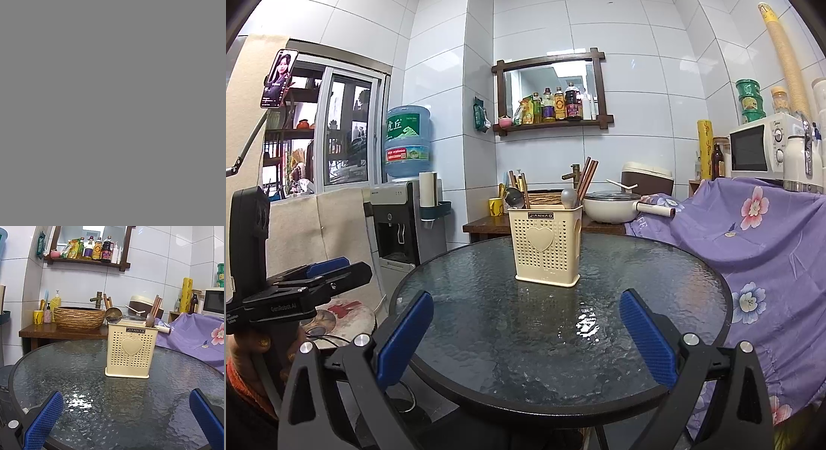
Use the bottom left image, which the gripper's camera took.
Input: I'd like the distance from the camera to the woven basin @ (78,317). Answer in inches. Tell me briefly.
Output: The depth of the woven basin @ (78,317) is 38.6 inches.
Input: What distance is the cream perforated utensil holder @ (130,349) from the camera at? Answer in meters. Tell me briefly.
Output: The cream perforated utensil holder @ (130,349) lies at roughly 0.436 meters from the camera.
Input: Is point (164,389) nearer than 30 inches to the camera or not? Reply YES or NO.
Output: YES
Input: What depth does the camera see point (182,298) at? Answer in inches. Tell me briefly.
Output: The estimated depth of point (182,298) from the camera is 54.3 inches.
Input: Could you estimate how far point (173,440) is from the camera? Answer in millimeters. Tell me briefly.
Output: Looking through the camera, point (173,440) is about 218 millimeters away.
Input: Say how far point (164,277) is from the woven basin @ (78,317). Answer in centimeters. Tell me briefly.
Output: The straight-line distance between point (164,277) and the woven basin @ (78,317) is 100.7 centimeters.
